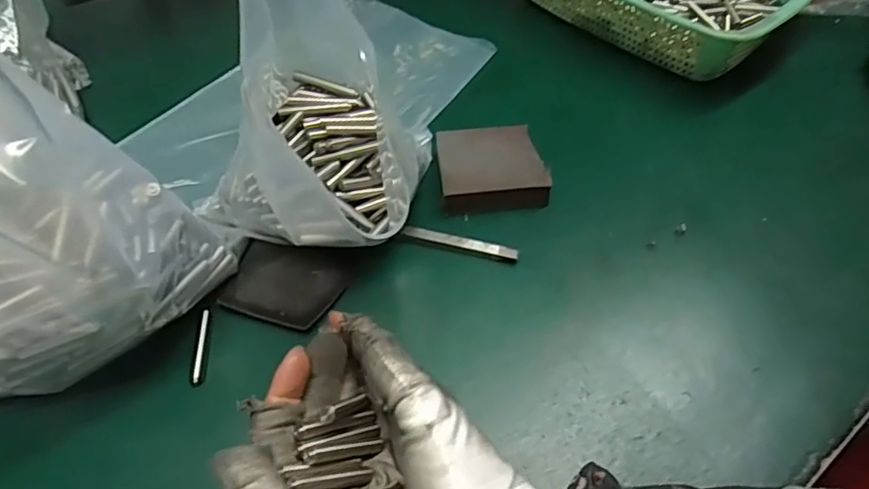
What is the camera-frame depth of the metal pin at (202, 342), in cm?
35.5
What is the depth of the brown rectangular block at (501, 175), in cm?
44.8
